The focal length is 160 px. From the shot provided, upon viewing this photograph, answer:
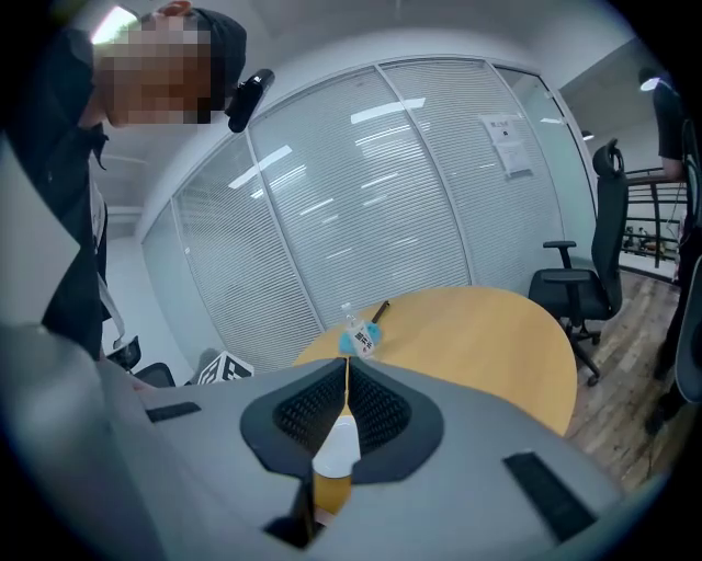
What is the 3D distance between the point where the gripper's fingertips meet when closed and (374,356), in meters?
0.522

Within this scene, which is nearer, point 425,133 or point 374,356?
point 374,356

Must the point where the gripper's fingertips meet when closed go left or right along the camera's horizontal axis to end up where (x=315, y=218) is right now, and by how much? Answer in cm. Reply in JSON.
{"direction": "left", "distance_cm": 22.1}

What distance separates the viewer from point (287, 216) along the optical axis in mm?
1055

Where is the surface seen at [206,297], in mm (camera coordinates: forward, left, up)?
(1300, 1376, -157)

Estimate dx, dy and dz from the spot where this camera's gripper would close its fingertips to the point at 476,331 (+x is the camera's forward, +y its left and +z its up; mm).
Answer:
(337, -411, -108)

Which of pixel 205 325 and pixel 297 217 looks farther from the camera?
pixel 205 325

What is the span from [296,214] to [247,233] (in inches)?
17.11

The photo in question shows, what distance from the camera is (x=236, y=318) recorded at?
4.253ft

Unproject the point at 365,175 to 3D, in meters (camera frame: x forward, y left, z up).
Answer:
(0.937, -0.098, 0.663)

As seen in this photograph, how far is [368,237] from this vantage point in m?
1.019

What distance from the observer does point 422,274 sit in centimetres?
101.8

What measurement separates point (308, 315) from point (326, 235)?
584mm

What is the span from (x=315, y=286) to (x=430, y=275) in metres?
0.775

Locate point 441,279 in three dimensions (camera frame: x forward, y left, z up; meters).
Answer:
(1.008, -0.599, 0.008)

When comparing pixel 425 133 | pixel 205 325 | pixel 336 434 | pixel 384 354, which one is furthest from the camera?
pixel 205 325

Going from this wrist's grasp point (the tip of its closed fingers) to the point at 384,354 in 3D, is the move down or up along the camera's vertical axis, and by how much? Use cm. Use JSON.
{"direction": "down", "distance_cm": 20.9}

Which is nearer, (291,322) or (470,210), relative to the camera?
(470,210)

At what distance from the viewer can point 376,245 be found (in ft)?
3.352

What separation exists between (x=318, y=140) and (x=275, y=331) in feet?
4.795

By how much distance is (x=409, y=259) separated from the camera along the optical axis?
1.011 metres

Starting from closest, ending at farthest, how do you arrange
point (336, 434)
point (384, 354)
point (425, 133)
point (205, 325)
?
1. point (336, 434)
2. point (384, 354)
3. point (425, 133)
4. point (205, 325)

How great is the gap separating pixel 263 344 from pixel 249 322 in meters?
0.230

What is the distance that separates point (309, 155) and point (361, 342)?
3.866 feet

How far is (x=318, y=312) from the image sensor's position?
1172mm

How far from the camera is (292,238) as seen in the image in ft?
3.556

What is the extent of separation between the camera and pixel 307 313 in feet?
3.875
